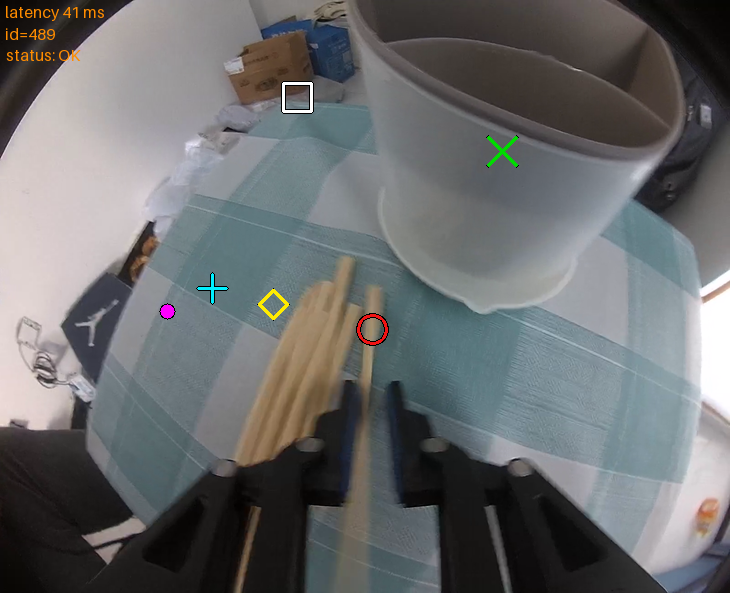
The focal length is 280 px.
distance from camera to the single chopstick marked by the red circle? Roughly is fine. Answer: 13 centimeters.
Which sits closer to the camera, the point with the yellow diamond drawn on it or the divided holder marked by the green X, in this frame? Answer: The divided holder marked by the green X.
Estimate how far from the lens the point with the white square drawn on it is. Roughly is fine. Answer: 71 centimeters.
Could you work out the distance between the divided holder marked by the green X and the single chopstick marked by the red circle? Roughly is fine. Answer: 10 centimeters.
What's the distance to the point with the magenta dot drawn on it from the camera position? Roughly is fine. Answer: 15 centimeters.
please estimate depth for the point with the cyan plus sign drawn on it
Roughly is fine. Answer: 15 centimeters.
